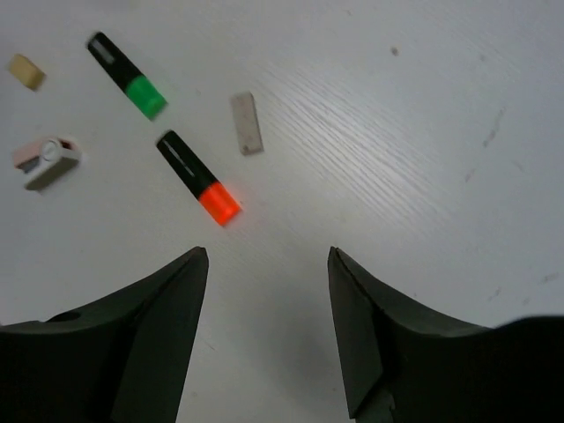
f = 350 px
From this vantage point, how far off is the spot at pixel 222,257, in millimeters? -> About 335 millimeters
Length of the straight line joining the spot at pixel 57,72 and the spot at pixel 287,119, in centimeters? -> About 25.9 centimeters
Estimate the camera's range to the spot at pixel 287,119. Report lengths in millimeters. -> About 322 millimeters
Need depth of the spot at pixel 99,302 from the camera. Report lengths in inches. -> About 3.4 inches
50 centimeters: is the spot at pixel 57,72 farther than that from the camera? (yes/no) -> No
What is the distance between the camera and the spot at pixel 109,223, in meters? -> About 0.358 meters
